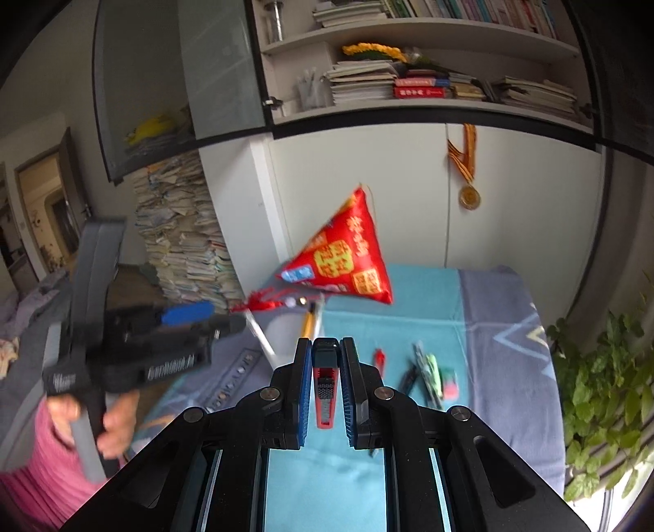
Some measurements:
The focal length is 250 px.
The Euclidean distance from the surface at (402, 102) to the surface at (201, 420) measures 72 centimetres.
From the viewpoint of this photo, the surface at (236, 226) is 84 centimetres away.
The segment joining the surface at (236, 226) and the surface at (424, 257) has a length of 64 centimetres.
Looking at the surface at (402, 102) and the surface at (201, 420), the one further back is the surface at (402, 102).
